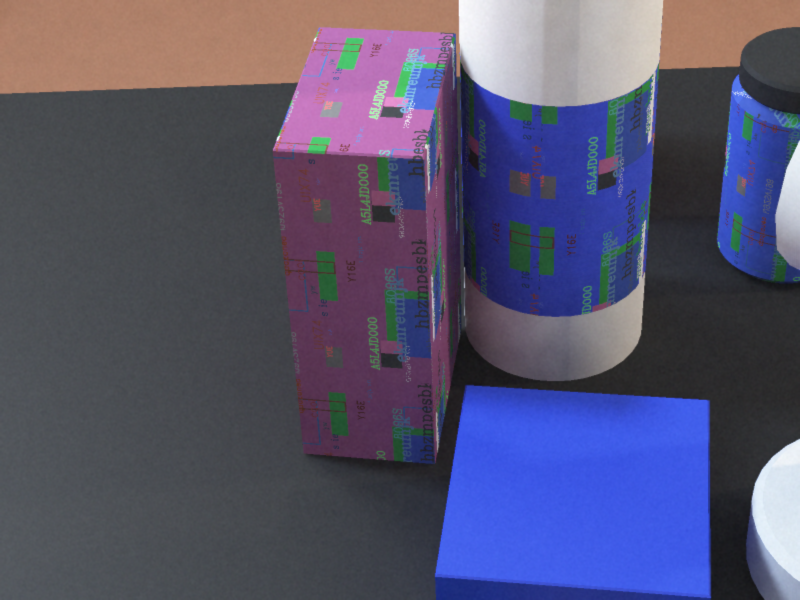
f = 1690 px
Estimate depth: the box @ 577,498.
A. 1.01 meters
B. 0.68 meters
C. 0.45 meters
B

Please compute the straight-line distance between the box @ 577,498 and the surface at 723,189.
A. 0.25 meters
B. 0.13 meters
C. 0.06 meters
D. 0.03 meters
A

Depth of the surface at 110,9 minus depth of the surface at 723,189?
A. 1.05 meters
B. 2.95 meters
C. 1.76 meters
C

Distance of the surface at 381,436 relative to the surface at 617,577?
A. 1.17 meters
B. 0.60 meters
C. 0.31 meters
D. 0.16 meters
D

